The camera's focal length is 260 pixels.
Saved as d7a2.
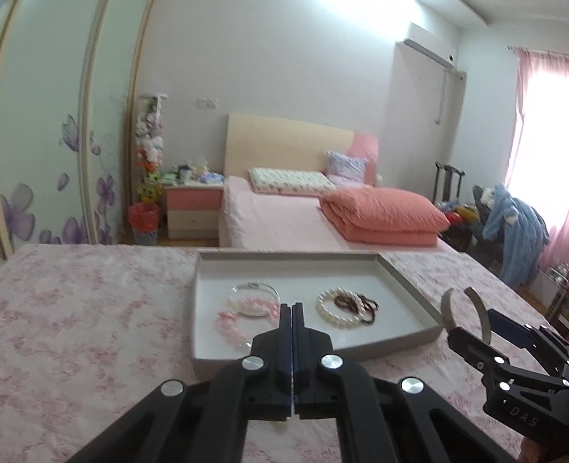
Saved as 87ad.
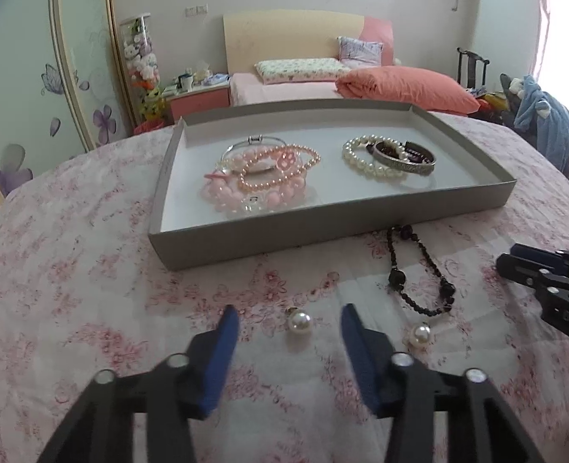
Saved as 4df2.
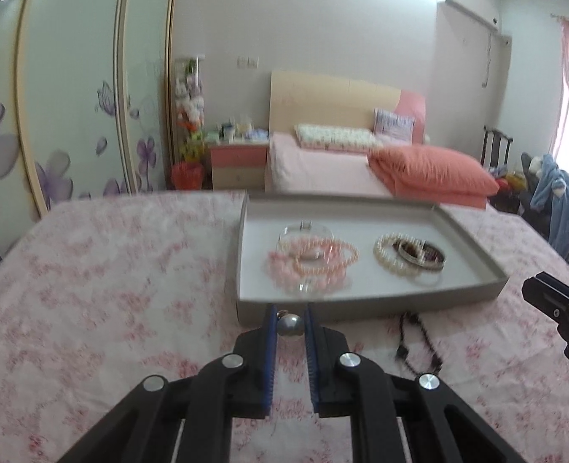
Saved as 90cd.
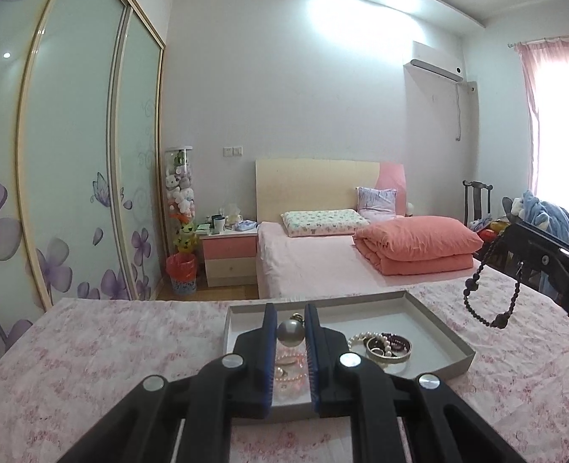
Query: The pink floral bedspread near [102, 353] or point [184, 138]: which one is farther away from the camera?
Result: Point [184, 138].
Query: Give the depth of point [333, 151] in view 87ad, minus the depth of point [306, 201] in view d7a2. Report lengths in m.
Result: -1.589 meters.
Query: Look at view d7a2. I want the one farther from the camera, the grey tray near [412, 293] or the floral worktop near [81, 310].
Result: The grey tray.
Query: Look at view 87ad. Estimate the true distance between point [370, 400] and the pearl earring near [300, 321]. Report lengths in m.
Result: 0.063 meters.
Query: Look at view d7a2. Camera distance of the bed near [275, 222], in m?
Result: 1.445 meters.
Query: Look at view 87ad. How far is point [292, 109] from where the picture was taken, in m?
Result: 0.302 meters.
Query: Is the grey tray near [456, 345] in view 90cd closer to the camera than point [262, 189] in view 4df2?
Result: Yep.
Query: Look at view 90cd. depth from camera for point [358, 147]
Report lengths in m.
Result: 2.337 meters.
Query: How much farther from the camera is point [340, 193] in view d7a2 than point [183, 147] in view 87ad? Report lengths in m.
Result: 1.245 meters.
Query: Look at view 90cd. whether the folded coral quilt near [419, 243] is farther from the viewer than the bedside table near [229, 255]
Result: Nope.
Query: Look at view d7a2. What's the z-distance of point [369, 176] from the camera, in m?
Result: 2.466 meters.
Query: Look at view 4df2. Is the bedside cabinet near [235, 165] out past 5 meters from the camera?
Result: Nope.
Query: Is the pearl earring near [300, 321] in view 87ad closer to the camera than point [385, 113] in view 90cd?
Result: Yep.
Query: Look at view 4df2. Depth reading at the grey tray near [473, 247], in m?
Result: 0.303 meters.
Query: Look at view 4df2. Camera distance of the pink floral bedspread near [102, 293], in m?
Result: 0.227 meters.
